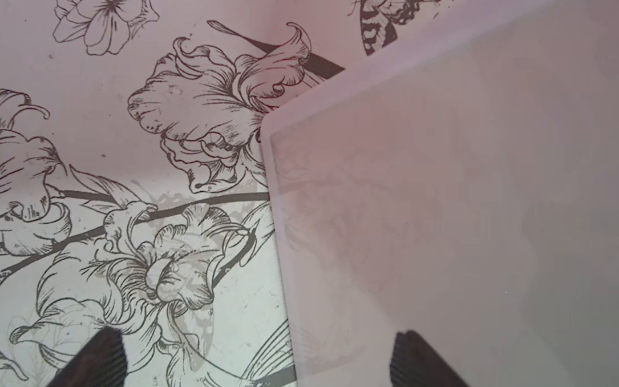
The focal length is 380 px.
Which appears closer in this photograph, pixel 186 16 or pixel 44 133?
pixel 44 133

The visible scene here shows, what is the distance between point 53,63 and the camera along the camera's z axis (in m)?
0.18

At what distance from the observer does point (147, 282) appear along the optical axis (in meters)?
0.19

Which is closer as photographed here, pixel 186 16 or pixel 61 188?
pixel 61 188

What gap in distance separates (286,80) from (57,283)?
6.05 inches

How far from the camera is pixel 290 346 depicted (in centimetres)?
21.2

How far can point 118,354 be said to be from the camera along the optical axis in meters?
0.10

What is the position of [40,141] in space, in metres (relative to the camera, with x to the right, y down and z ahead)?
(-0.136, -0.024, 0.177)

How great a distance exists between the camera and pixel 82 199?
0.18 meters

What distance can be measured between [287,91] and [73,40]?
0.12 meters

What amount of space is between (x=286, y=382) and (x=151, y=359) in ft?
0.23

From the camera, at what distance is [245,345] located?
0.20m

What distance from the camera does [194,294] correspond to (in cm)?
19.8

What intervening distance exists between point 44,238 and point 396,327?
16.3 centimetres

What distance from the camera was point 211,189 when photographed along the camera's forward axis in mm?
202

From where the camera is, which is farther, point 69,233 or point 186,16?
point 186,16

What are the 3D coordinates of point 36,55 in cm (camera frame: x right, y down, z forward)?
(-14.3, -6.7, 17.7)

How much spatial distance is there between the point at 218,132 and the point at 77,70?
8.0 cm

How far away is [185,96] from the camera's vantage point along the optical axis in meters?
0.20

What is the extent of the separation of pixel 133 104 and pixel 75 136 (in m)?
0.03

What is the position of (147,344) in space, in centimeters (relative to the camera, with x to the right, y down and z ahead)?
(-8.0, 6.8, 19.0)
